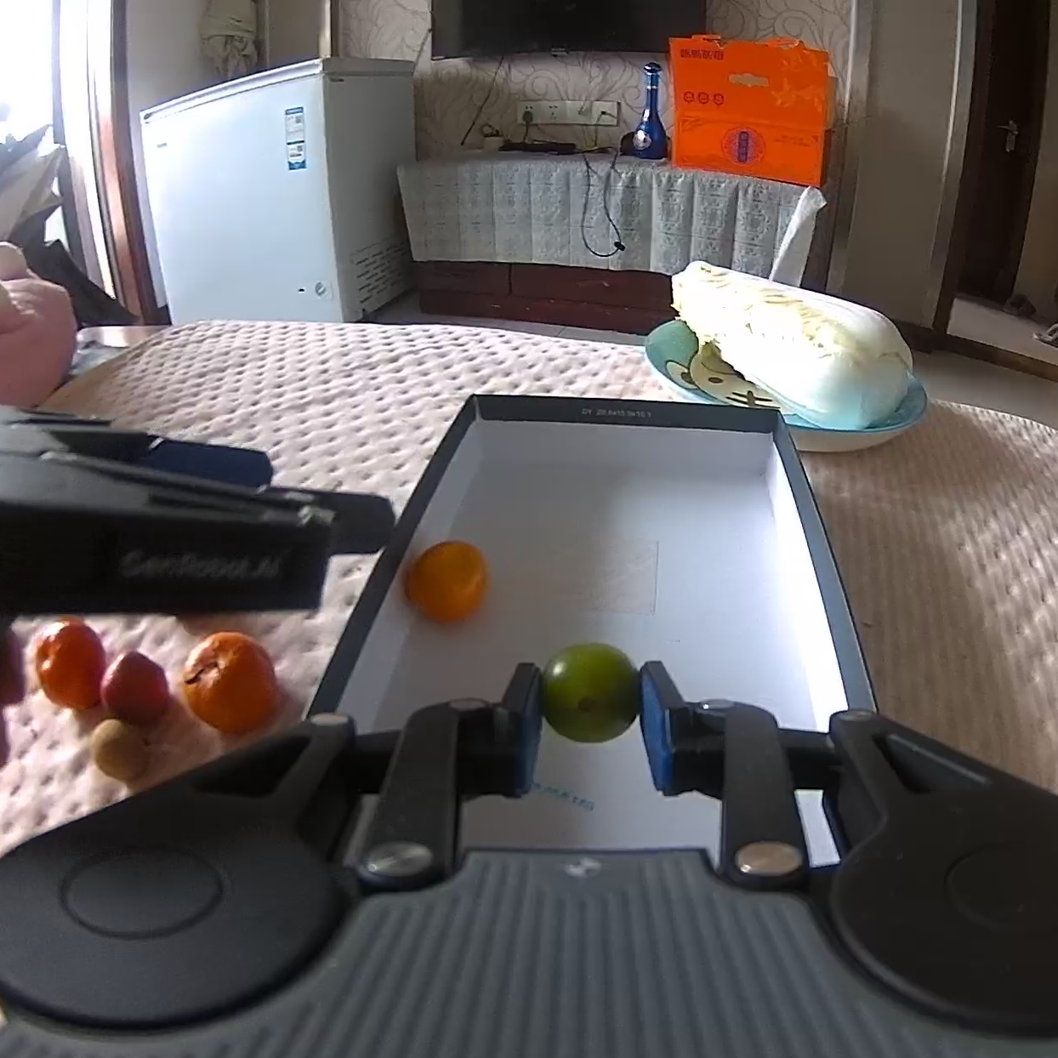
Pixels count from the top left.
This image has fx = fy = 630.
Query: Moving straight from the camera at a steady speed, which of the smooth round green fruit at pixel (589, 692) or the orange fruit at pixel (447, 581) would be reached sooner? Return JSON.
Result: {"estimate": "the smooth round green fruit"}
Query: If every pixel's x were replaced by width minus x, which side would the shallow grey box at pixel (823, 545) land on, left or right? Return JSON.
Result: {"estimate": "left"}
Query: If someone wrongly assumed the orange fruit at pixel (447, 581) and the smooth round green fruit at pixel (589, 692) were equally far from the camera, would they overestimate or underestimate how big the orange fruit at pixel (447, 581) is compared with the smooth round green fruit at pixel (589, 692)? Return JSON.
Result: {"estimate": "underestimate"}
